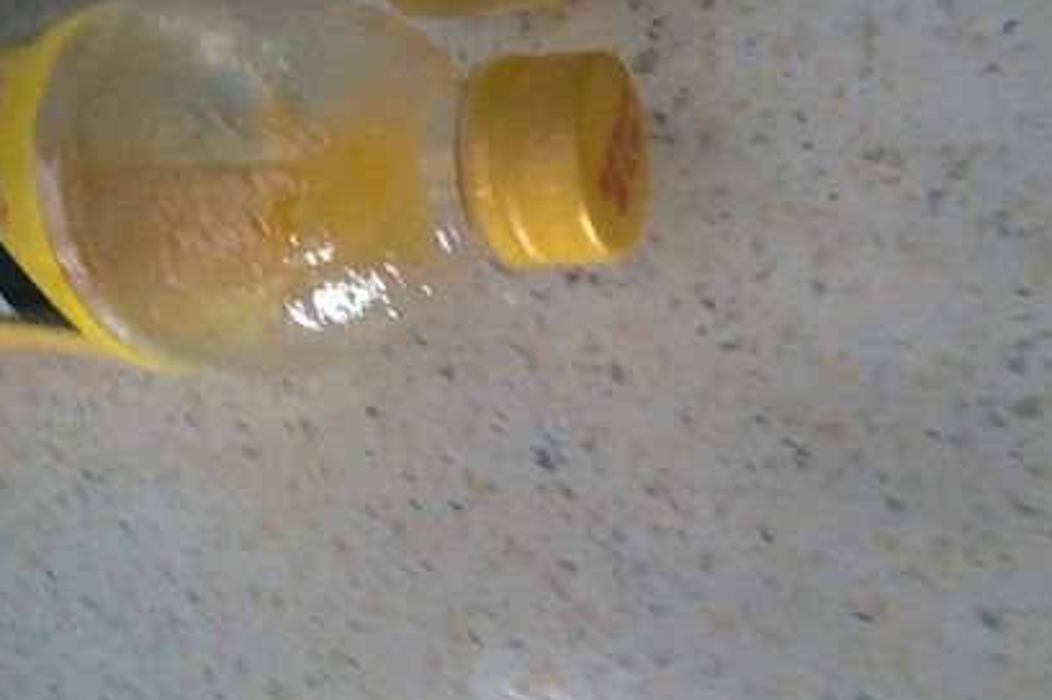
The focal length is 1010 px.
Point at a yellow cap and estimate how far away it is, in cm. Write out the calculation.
Location: (551, 160)
Endpoints: (555, 57), (555, 263)
Size in pixels = 263 − 57 = 206 px
Physical size ≈ 2.8 cm
Depth = focal length × physical size ÷ size in pixels = 1010 × 2.8 ÷ 206 = 13.7 cm
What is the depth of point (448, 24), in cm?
18.7
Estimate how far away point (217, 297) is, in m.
0.159
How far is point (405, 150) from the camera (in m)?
0.142
